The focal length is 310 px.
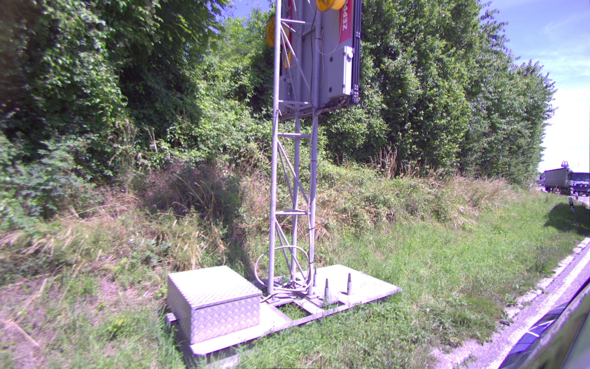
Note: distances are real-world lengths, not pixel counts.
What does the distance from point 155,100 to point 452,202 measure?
8.23 meters

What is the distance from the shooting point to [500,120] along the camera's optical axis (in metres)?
15.2

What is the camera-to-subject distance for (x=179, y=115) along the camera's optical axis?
593 centimetres

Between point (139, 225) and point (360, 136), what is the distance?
642cm

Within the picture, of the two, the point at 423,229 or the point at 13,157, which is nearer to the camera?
the point at 13,157

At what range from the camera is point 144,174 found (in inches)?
193

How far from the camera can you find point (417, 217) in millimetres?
8154

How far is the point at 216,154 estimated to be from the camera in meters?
6.33

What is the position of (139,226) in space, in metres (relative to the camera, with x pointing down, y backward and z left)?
(0.60, -4.21, 2.10)

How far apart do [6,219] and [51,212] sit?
538 mm

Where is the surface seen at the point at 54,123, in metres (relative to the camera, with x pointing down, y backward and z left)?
(-0.76, -4.21, 3.26)

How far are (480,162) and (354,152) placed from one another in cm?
1024

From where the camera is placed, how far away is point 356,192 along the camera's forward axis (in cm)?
721

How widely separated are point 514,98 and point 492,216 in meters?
8.43

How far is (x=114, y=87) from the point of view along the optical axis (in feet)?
13.6

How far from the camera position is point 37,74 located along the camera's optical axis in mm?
3940

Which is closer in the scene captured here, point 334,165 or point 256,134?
point 256,134

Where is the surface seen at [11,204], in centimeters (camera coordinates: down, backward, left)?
(24, -323, 296)

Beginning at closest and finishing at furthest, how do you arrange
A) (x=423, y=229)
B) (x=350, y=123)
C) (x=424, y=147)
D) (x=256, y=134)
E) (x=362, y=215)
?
(x=362, y=215) < (x=256, y=134) < (x=423, y=229) < (x=350, y=123) < (x=424, y=147)

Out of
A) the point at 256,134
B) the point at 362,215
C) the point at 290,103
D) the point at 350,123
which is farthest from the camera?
the point at 350,123

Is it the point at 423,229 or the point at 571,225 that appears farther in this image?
the point at 571,225

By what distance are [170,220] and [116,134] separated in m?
1.82

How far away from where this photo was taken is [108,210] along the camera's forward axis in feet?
14.8
